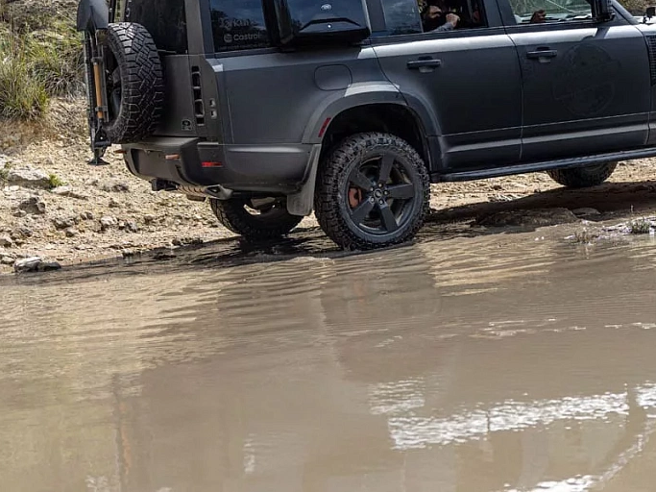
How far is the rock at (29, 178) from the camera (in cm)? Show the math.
Edge pixels: (6, 177), (51, 181)
Actual span ≈ 33.1 cm
Apparent span = √((51 - 6)² + (181 - 177)²) = 45 px
Focal length ≈ 2570 px
Depth = focal length × actual span / apparent span = 2570 × 33.1 / 45 = 1890.4 cm
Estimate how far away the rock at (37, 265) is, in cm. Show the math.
Edge pixels: (13, 267), (61, 265)
Actual span ≈ 30.7 cm
Apparent span = √((61 - 13)² + (267 - 265)²) = 48 px
Depth = focal length × actual span / apparent span = 2570 × 30.7 / 48 = 1643.7 cm
